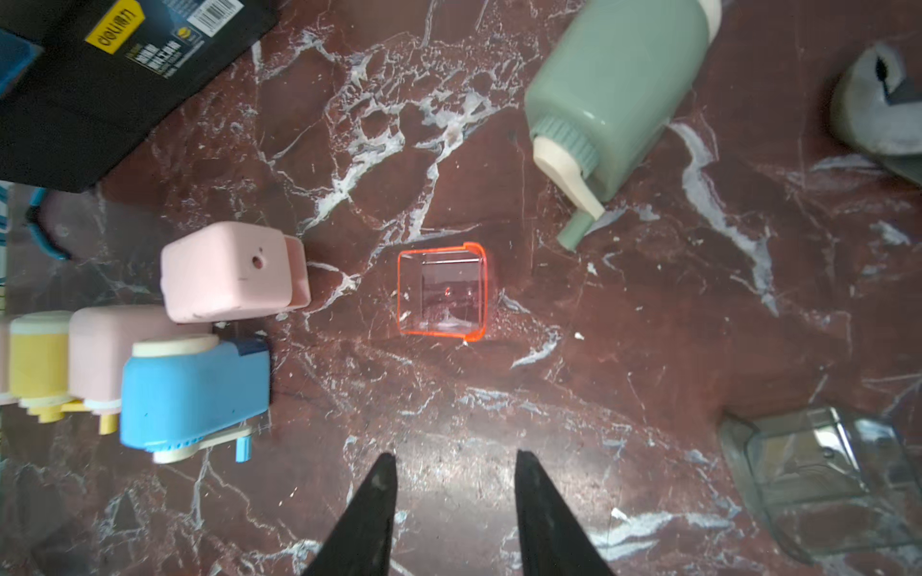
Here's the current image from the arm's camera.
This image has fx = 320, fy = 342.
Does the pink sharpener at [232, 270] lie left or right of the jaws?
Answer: left
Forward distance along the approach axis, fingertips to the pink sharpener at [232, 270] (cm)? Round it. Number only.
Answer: 12
